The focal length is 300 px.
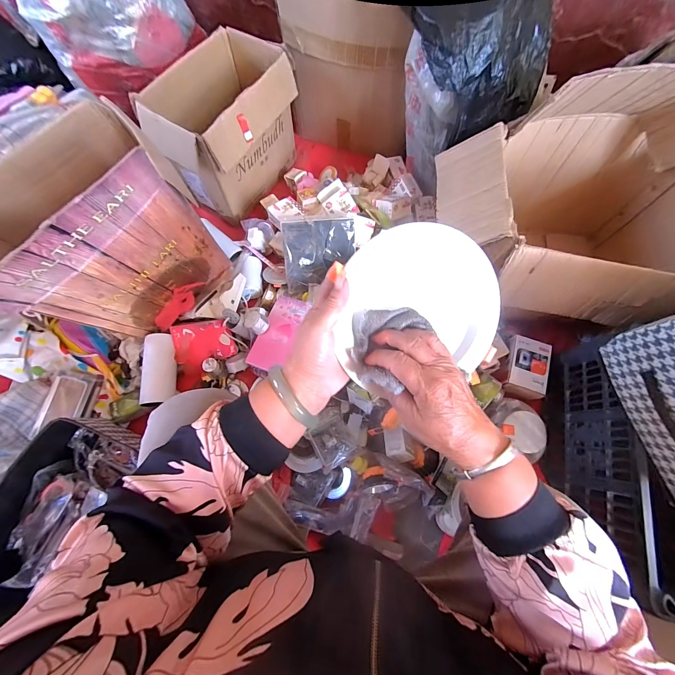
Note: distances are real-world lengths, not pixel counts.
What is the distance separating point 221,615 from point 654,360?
2.149 feet

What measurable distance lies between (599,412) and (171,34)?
1.518 meters

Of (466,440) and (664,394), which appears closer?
(466,440)

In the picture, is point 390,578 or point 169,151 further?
point 169,151

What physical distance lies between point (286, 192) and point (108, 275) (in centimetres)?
70.4

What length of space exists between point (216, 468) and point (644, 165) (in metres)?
1.172

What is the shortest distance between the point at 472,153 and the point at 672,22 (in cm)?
75.7

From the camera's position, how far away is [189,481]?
266 millimetres

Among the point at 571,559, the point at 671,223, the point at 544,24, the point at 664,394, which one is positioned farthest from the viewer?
the point at 671,223

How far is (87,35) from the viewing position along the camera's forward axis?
2.642ft

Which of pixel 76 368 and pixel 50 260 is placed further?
pixel 76 368

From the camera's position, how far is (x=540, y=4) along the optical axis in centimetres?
60.7

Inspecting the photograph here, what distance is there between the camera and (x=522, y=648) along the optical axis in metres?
0.254

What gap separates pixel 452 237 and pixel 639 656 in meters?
0.370

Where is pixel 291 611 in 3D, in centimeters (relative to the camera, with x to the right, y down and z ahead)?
(-3.4, 19.9, 21.8)

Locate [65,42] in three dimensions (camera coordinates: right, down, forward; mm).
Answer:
(-724, -785, 798)

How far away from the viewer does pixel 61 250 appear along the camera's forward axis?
0.421 m

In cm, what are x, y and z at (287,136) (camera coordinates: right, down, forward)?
(-16.1, -65.1, 97.1)

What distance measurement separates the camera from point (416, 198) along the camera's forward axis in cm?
91.4

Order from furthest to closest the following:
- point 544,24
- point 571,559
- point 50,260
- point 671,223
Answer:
1. point 671,223
2. point 544,24
3. point 50,260
4. point 571,559

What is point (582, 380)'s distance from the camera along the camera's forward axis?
72.2 centimetres

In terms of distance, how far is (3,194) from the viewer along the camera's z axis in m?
0.526

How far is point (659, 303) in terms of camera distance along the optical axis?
578mm
